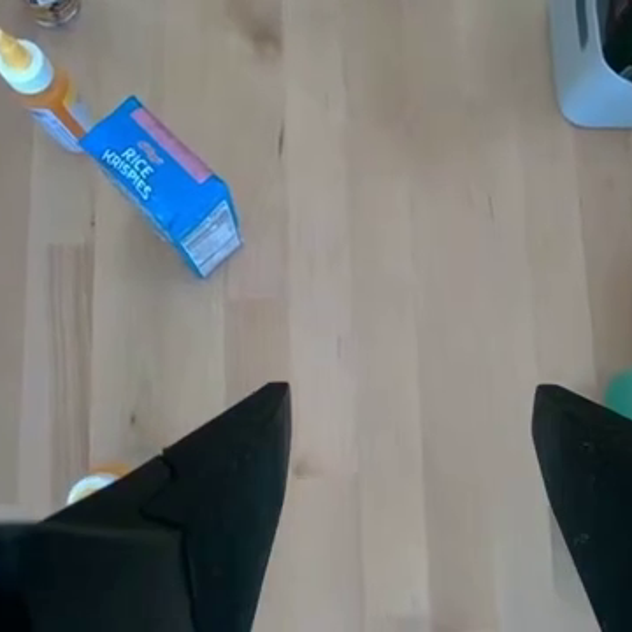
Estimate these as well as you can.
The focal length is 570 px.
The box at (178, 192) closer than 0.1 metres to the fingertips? nope
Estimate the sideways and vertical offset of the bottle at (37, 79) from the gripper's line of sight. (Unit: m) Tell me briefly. Move 0.206 metres to the left and 0.067 metres up to align with the bottle at (37, 79).
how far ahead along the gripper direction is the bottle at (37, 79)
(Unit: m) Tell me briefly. 0.269 metres along the approach axis.
